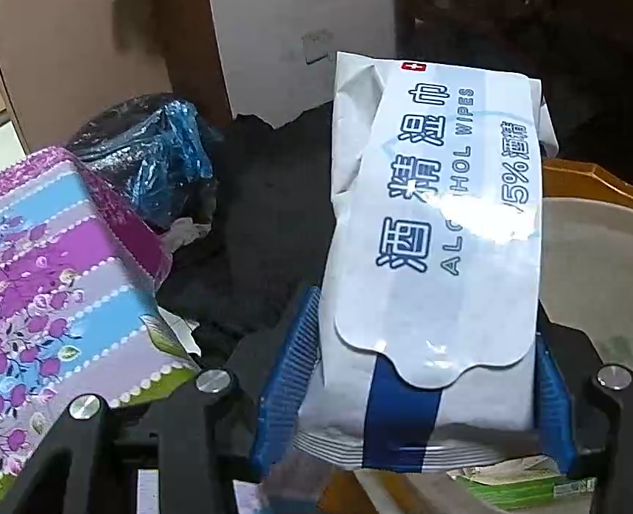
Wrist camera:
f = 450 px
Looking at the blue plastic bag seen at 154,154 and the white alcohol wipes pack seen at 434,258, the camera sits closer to the white alcohol wipes pack.
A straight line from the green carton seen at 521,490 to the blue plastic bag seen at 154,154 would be 92.8 centimetres long.
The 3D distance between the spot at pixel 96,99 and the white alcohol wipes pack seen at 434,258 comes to 137.4 centimetres.
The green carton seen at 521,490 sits 32.2 centimetres from the camera.
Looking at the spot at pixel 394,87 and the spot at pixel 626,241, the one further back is the spot at pixel 626,241.
